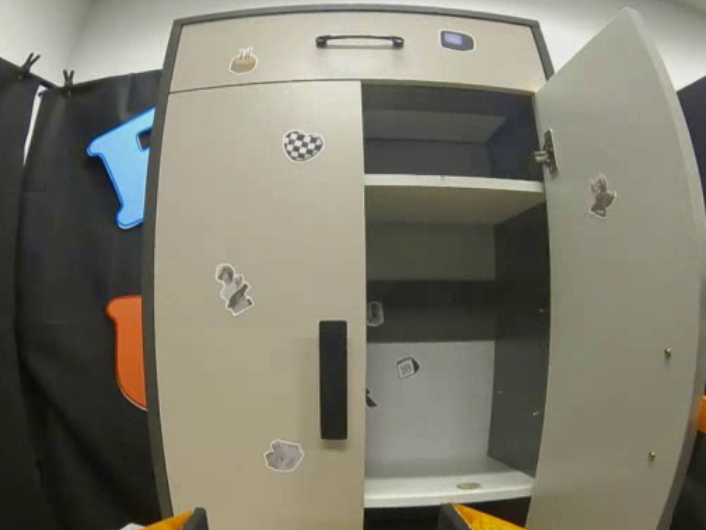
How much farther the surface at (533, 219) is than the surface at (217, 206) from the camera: 10 cm.
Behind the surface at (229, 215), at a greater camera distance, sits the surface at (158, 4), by 89 cm.
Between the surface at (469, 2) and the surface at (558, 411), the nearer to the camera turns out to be the surface at (558, 411).
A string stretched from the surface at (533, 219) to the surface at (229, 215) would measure 41 cm.
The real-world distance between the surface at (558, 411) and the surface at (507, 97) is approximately 46 cm.
